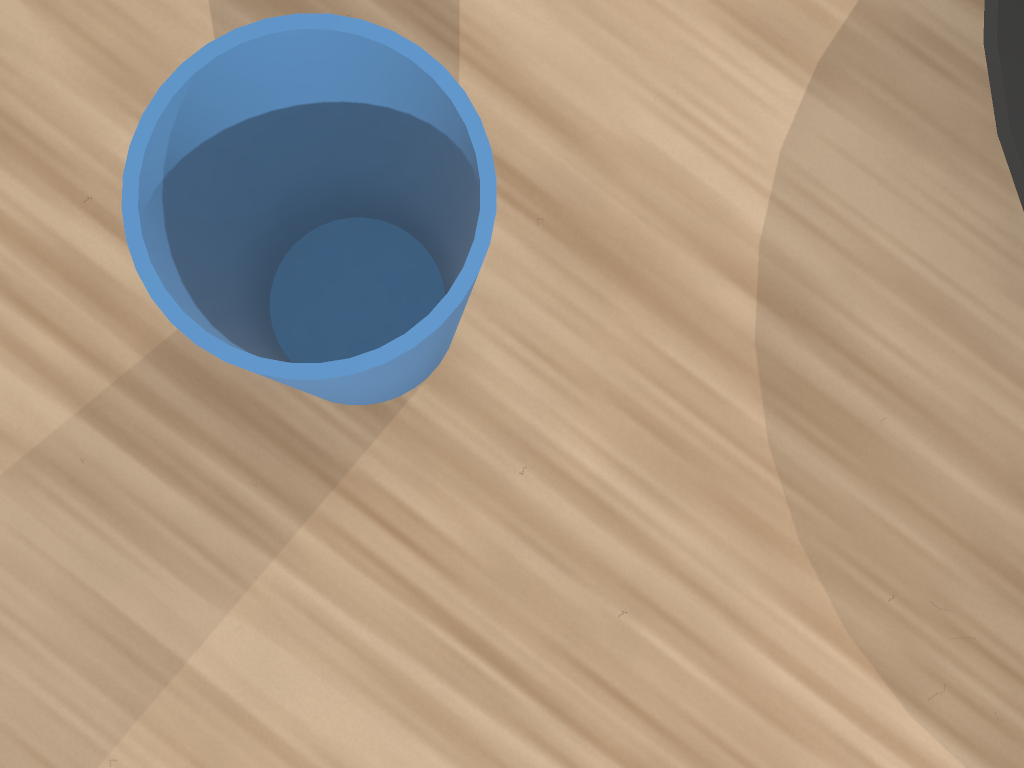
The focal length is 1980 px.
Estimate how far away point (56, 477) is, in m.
0.467
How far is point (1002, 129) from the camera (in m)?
0.432
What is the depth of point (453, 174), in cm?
39.4
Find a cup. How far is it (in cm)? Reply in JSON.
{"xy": [312, 204], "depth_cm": 45.5}
